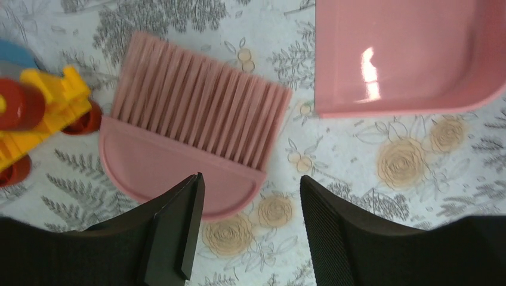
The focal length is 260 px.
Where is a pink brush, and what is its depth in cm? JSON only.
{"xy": [192, 123], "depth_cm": 18.2}
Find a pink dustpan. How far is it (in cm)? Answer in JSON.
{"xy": [412, 53], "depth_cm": 18.7}
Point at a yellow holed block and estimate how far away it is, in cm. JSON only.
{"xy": [65, 90], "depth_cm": 14.5}
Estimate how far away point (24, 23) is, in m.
0.171
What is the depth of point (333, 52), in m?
0.184
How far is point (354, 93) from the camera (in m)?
0.189
